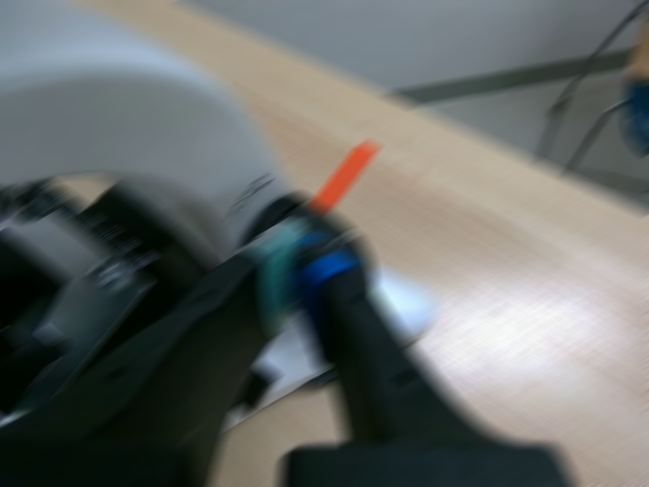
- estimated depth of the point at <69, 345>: 13.9 cm
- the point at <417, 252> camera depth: 34.8 cm
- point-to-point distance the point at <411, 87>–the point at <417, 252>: 119.2 cm
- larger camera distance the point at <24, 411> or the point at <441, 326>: the point at <441, 326>
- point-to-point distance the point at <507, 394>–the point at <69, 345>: 28.6 cm
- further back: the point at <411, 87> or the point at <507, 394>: the point at <411, 87>
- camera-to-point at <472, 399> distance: 29.7 cm
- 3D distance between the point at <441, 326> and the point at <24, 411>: 27.0 cm
